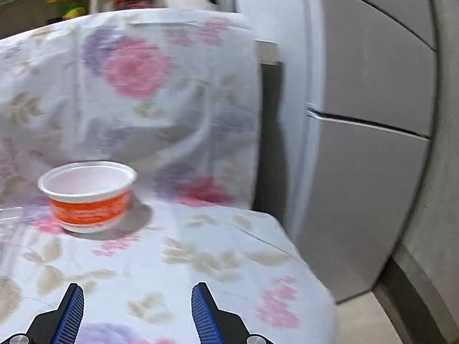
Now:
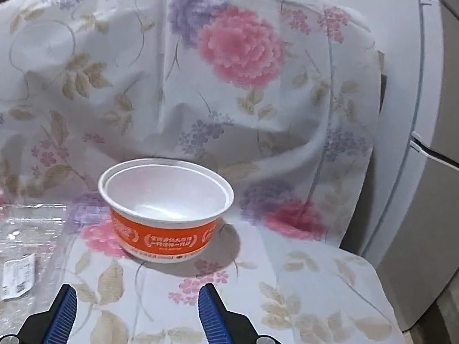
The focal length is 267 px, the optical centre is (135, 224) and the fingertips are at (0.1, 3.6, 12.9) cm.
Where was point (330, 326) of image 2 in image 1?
[223, 259]
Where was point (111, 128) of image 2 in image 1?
[48, 144]
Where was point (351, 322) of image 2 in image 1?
[244, 255]
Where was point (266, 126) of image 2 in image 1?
[159, 123]
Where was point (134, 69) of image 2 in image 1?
[60, 98]
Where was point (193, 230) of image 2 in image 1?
[105, 202]
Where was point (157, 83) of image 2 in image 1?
[76, 106]
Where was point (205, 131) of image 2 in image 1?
[114, 136]
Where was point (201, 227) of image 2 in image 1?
[111, 200]
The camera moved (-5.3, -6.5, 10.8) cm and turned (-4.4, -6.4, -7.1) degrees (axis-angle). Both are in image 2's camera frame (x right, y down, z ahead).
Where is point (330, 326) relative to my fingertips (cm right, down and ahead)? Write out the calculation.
In image 1: (223, 259)
Lens distortion: too large to triangulate
Depth ≈ 19.3 cm
Right of the camera ≈ 18.9 cm
Down from the camera ≈ 9.9 cm
Offset = (right, down, depth) - fingertips = (18.9, 9.9, 19.3) - (0.1, 3.6, 12.9) = (18.8, 6.3, 6.4) cm
Between the fingers? no
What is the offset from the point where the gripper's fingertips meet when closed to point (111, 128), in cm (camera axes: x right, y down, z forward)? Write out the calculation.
In image 1: (48, 144)
Lens distortion: too large to triangulate
Depth ≈ 31.8 cm
Right of the camera ≈ -3.1 cm
Down from the camera ≈ -12.1 cm
Offset = (right, down, depth) - fingertips = (-3.1, -12.1, 31.8) - (0.1, 3.6, 12.9) = (-3.2, -15.7, 18.9) cm
Between the fingers? no
